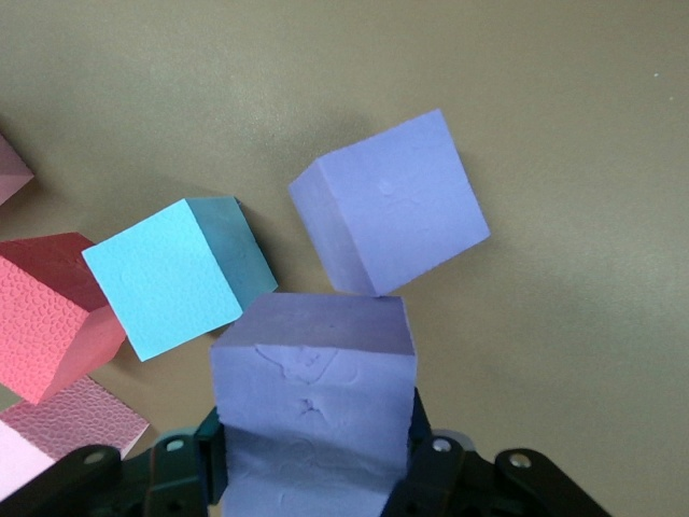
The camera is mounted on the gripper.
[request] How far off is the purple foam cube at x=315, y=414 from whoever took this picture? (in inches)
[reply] 5.0 in
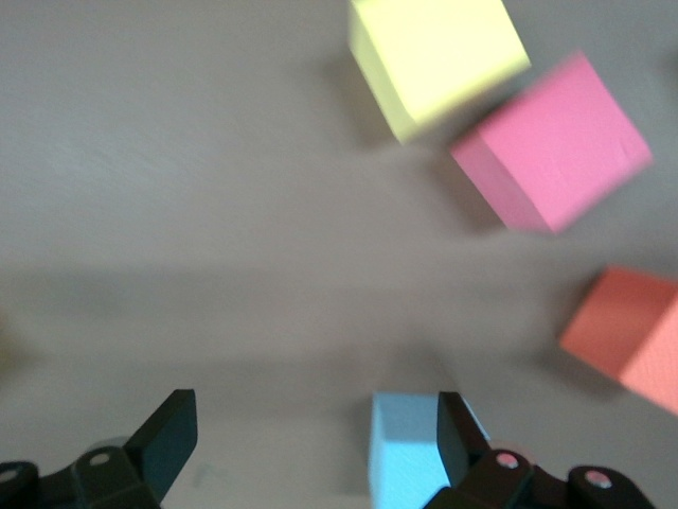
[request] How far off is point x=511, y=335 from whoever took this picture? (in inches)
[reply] 10.4 in
